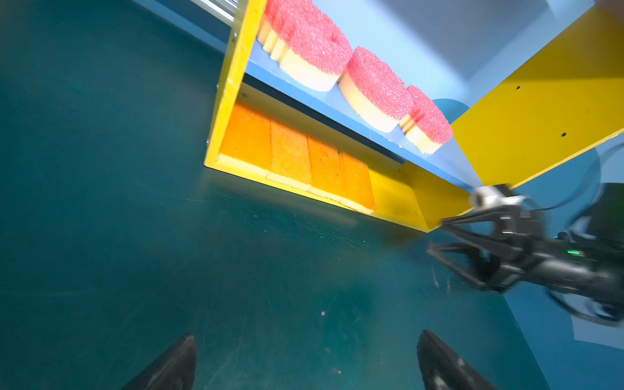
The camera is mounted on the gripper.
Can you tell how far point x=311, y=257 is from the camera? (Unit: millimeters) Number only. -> 307
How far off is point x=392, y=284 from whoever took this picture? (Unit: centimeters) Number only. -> 37.1
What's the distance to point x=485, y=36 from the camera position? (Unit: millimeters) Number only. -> 427
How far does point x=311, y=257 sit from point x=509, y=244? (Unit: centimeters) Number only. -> 22.8
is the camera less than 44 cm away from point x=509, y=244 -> Yep
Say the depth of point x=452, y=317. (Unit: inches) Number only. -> 16.5
